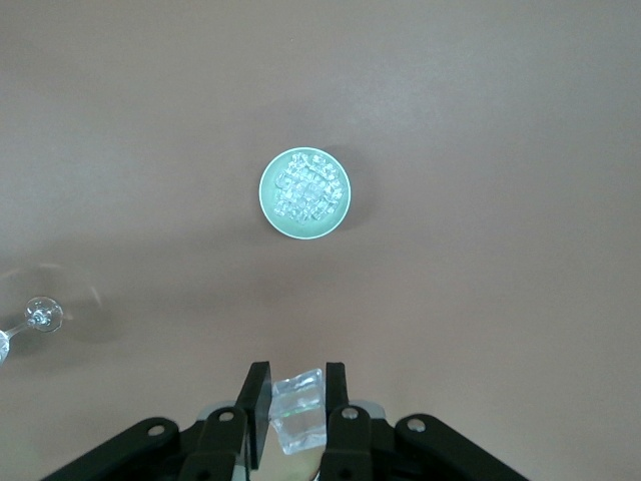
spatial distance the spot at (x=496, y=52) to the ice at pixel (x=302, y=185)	338mm.
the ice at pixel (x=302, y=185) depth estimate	587mm.
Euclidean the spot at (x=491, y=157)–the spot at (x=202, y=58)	460mm.
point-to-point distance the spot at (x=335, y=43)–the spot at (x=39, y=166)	515mm.
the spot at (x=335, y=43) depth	562mm.
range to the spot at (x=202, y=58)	577mm.
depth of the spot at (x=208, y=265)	653mm.
